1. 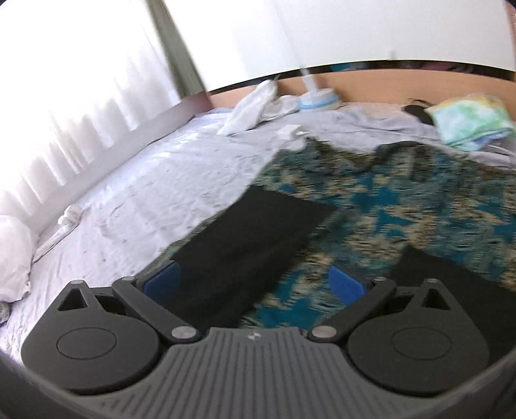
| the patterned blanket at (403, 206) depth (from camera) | 11.9 in |
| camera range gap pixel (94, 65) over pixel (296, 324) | 31.4 in |
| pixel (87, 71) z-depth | 40.7 in |
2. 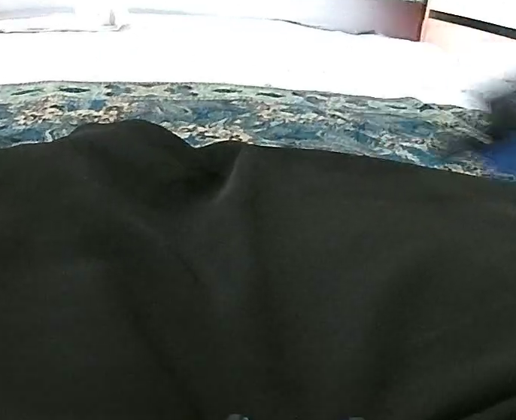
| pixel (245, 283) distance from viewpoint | 8.8 in |
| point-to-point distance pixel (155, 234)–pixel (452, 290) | 5.5 in |
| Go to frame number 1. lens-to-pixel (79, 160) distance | 45.4 in |
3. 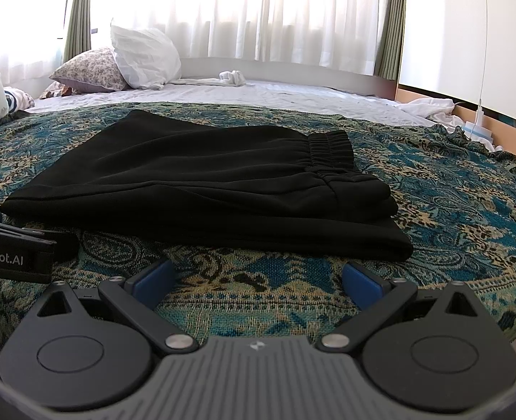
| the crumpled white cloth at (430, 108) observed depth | 34.8 in |
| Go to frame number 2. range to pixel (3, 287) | 8.2 in |
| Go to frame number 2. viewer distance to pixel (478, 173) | 18.9 in |
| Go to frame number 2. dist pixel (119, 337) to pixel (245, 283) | 2.3 in |
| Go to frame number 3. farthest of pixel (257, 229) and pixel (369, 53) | pixel (369, 53) |
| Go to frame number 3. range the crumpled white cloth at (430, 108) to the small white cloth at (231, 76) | 37.5 in |
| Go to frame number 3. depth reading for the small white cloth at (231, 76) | 48.5 in |
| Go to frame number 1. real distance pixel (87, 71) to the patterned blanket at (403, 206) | 65.0 in |
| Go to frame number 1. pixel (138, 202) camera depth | 28.5 in |
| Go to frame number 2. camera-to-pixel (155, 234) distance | 9.4 in |
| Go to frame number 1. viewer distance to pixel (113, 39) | 41.5 in |
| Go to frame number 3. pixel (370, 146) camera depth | 16.7 in |
